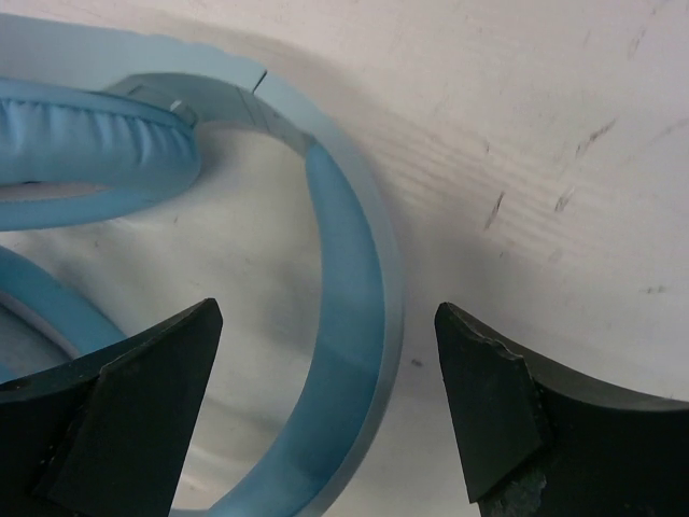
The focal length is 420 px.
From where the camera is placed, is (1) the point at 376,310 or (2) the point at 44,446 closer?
(2) the point at 44,446

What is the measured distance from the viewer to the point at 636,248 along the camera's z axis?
149 millimetres

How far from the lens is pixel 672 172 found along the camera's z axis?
0.144 metres

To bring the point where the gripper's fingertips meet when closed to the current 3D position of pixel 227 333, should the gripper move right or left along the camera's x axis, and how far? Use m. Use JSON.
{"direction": "left", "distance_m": 0.048}

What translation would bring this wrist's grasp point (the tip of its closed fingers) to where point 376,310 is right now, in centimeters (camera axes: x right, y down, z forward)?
(1.8, 0.1, 1.4)

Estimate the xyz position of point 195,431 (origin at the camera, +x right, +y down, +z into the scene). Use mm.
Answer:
(-74, 82, 207)

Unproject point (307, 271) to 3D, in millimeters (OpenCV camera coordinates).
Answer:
(-16, 3, 182)

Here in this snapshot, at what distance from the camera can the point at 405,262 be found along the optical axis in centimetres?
17.1

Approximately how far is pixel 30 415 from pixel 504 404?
0.087 metres

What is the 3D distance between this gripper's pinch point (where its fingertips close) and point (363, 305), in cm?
2.0

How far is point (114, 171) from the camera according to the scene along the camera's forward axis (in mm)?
133

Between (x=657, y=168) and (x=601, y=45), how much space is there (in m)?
0.047

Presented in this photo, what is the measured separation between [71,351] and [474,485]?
0.671 feet

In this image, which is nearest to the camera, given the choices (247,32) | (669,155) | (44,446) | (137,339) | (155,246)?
(44,446)

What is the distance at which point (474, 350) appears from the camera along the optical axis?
0.367ft

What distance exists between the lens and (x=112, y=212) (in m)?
0.185

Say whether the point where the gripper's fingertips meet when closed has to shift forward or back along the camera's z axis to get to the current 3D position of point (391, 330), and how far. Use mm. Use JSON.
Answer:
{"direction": "forward", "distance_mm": 19}

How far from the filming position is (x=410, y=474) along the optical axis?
182mm

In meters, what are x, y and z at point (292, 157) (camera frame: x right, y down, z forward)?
(-0.022, -0.045, 0.177)

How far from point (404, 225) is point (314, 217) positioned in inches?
1.48

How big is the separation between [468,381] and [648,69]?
0.123 meters

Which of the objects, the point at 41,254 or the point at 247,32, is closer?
the point at 247,32

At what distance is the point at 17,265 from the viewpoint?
0.216 meters

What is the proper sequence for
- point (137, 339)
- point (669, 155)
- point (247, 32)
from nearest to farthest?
point (137, 339), point (669, 155), point (247, 32)

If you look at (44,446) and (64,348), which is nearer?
(44,446)

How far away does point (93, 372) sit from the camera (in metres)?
0.085

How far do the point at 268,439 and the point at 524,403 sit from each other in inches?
5.80
